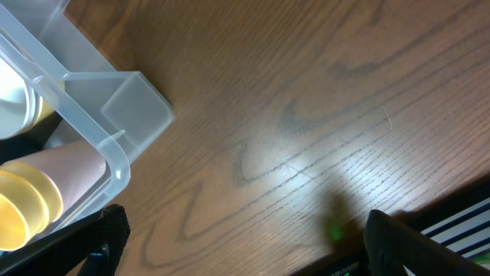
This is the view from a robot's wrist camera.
Checking alignment with the container near (x=115, y=110): does the arm go left or right? Tell me briefly.
=> I'm going with left.
Checking alignment with the yellow cup near (x=31, y=203): does the arm go left or right? Tell me briefly.
=> I'm going with left.
How far in front of the end effector tip, along its axis, is the container near (x=115, y=110)? Tell me briefly.
=> 217 mm from the fingertips.
Looking down the gripper's axis, how far ahead of the tips is the yellow cup near (x=31, y=203)? Tell me briefly.
=> Looks like 97 mm.
